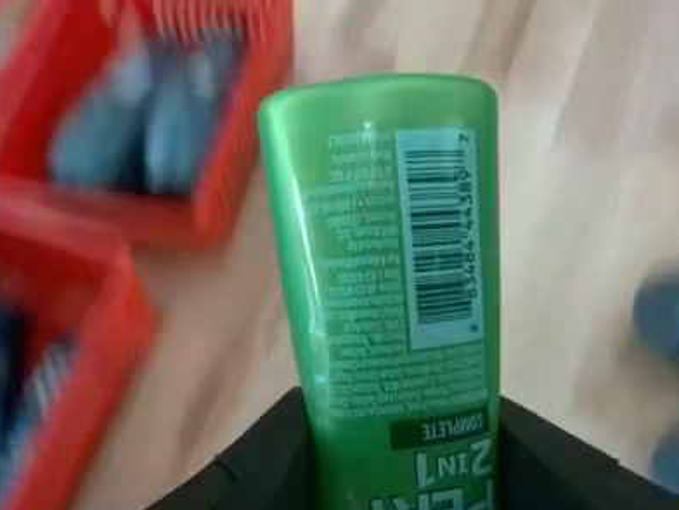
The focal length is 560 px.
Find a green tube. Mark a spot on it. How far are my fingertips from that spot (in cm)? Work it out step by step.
Where the fingertips would meet: at (399, 416), depth ≈ 11.0 cm
Green tube: at (394, 330), depth ≈ 8.0 cm
Ahead = object depth − fingertip depth = 8.0 − 11.0 = -3.0 cm
Right of the fingertips ≈ -0.4 cm
Down from the fingertips ≈ -1.7 cm
Total distance = √(ahead² + right² + down²) = √((-3.0)² + (-0.4)² + (-1.7)²) = 3.5 cm
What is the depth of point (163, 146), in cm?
24.2
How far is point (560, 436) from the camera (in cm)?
8.5
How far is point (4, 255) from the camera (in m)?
0.266
